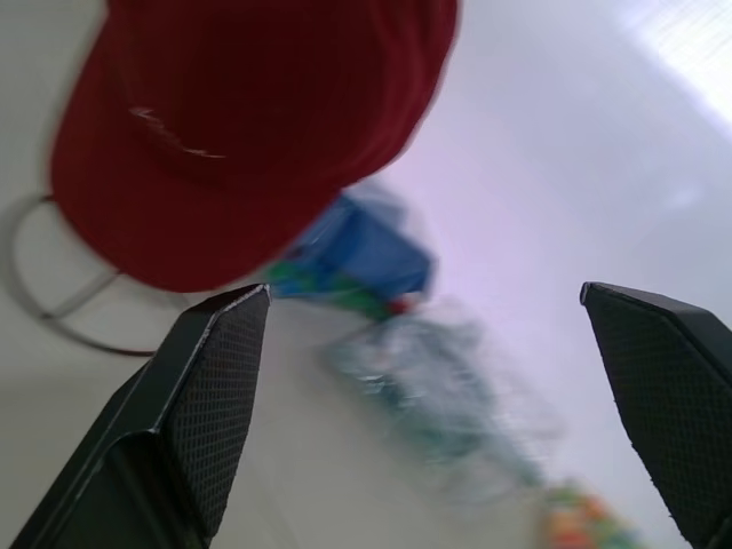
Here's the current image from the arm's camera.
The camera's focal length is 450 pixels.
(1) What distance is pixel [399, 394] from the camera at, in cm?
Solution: 41.4 cm
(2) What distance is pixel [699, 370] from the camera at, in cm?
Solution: 6.6 cm
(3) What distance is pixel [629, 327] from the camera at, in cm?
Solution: 8.6 cm
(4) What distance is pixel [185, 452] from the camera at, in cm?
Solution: 6.2 cm
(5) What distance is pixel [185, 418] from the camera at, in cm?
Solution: 6.2 cm
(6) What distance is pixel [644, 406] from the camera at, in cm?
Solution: 8.0 cm
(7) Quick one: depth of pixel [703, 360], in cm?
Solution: 6.5 cm
